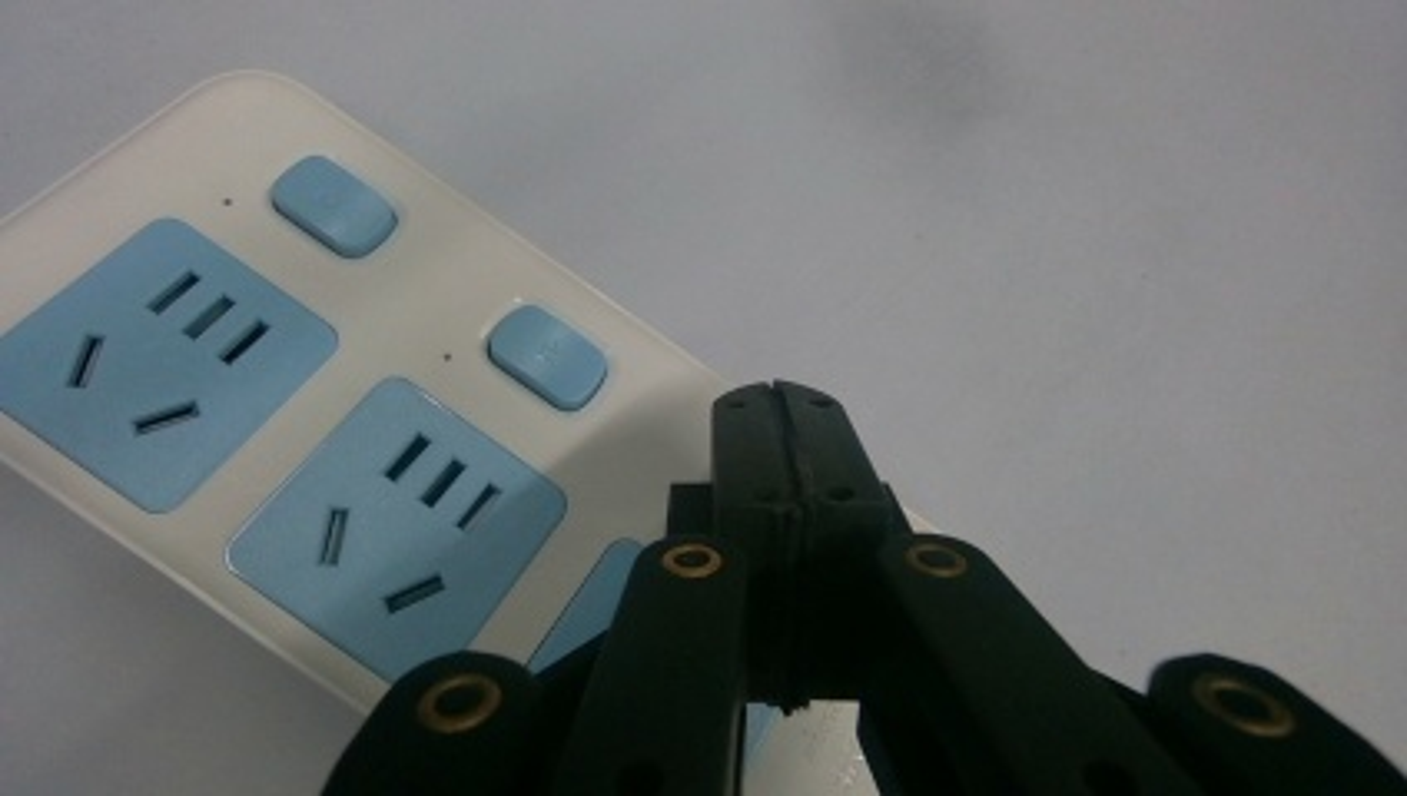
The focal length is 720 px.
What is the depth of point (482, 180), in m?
0.15
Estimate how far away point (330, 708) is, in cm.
11.8
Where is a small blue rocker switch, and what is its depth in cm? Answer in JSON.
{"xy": [549, 353], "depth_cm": 11.4}
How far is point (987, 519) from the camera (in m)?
0.16
